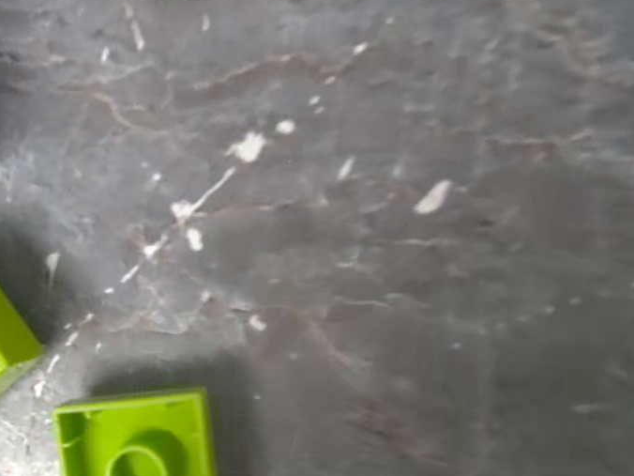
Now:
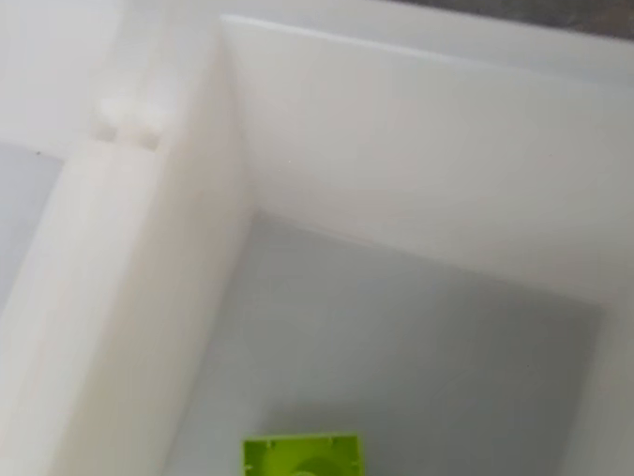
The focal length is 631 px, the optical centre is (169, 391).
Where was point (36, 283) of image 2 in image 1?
out of view
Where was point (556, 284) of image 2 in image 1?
out of view
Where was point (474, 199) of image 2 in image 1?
out of view
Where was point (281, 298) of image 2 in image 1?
out of view
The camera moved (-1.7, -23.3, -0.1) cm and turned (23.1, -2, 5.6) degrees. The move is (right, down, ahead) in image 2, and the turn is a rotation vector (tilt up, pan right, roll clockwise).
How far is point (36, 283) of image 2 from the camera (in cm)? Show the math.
In image 1: out of view, so can't triangulate
Depth by eye ~ 12.3 cm
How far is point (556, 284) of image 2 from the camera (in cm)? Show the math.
In image 1: out of view, so can't triangulate
Depth by eye ~ 16.4 cm
